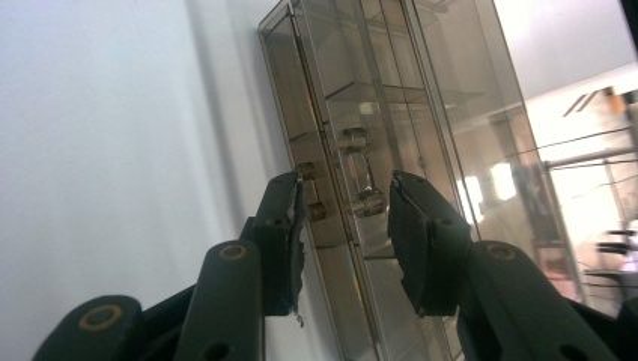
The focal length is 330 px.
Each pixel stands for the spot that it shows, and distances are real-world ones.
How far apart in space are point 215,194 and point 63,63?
0.092m

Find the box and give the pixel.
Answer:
(420, 113)

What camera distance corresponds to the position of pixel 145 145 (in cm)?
16.4

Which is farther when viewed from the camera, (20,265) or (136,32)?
(136,32)

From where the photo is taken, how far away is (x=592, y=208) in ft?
7.712

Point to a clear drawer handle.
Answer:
(369, 205)

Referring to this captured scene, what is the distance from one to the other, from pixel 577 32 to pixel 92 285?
2372mm

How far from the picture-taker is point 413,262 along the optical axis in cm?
8.4

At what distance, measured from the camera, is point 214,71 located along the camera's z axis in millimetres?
195

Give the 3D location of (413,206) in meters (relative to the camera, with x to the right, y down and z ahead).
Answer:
(0.024, 0.007, 0.085)

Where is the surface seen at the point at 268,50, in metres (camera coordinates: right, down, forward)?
(-0.033, -0.085, 0.215)

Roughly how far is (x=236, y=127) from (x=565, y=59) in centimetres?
227.6

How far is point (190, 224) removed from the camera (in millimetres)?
169

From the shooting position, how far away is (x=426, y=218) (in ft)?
0.253

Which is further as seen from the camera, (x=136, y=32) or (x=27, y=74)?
(x=136, y=32)

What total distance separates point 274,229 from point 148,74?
0.141 meters

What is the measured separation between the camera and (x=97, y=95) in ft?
0.506

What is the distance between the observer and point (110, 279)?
144mm

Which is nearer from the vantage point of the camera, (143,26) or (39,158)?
(39,158)
